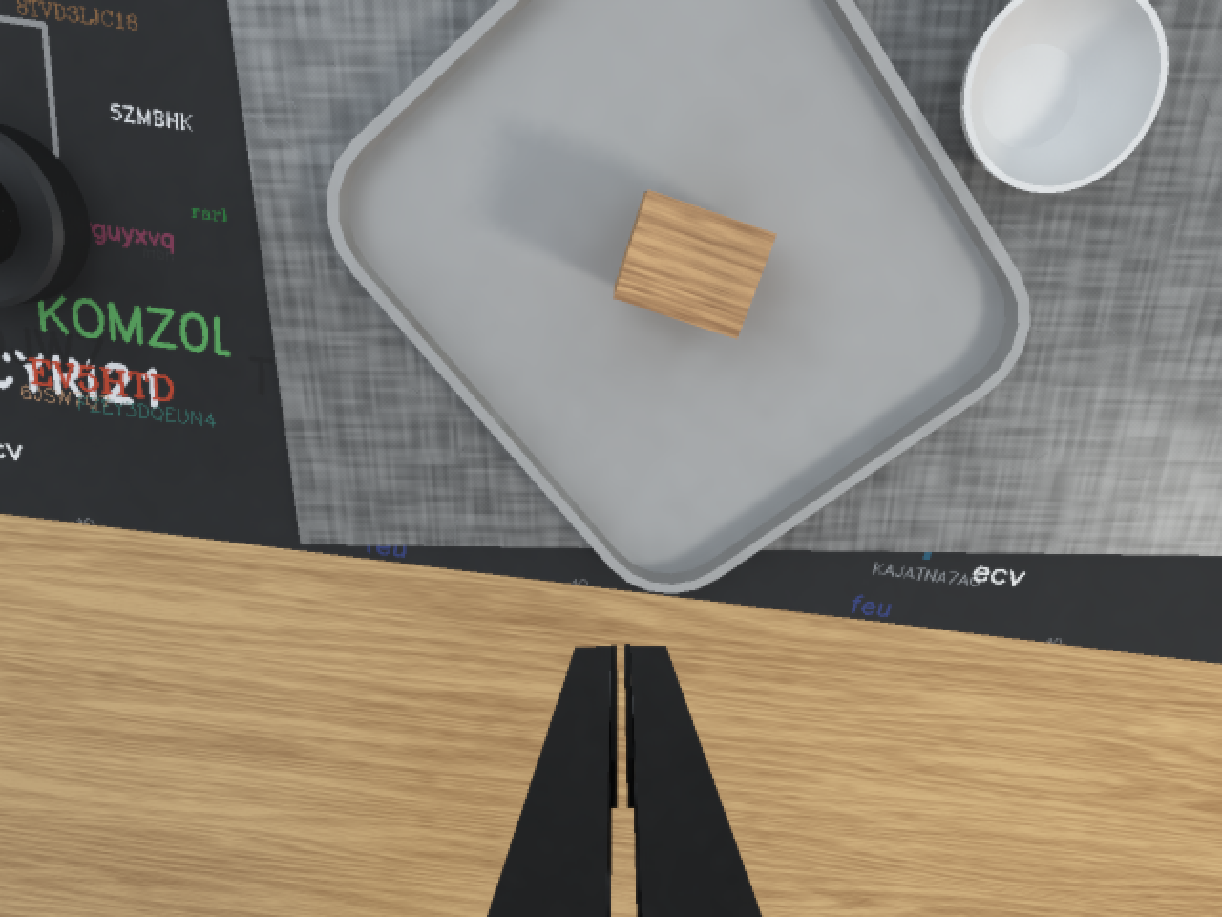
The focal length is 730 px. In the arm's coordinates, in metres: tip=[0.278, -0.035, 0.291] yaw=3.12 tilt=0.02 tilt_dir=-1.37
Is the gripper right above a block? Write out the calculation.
Block: pixel (692, 264)
Where the gripper would land: (619, 339)
Gap right in the picture ≈ 0.033 m
Gap up in the picture ≈ 0.042 m
Picture right, in the arm's axes = (cos(yaw), sin(yaw)) = (cos(3.12), sin(3.12)) = (-1.000, 0.022)
Picture up, in the arm's axes = (-sin(yaw), cos(yaw)) = (-0.022, -1.000)
Move = gap right × picture right + gap up × picture up = 0.033 × (-1.000, 0.022) + 0.042 × (-0.022, -1.000) = (-0.034, -0.041) m
New position = tip + move = (0.278, -0.035) + (-0.034, -0.041) = (0.244, -0.076) m
Distance to move = √((-0.034)² + (-0.041)²) = 0.053 m
Lined up (within 0.02 m)? 0.053 ≥ 0.02, so no
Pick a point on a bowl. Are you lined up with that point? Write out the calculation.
Bowl: pixel (1062, 90)
Where the gripper would land: (619, 339)
Gap right in the picture ≈ 0.216 m
Gap up in the picture ≈ 0.116 m
Picture right, in the arm's axes = (cos(yaw), sin(yaw)) = (cos(3.12), sin(3.12)) = (-1.000, 0.022)
Picture up, in the arm's axes = (-sin(yaw), cos(yaw)) = (-0.022, -1.000)
Move = gap right × picture right + gap up × picture up = 0.216 × (-1.000, 0.022) + 0.116 × (-0.022, -1.000) = (-0.219, -0.111) m
New position = tip + move = (0.278, -0.035) + (-0.219, -0.111) = (0.059, -0.146) m
Distance to move = √((-0.219)² + (-0.111)²) = 0.246 m
Lined up (within 0.02 m)? 0.246 ≥ 0.02, so no
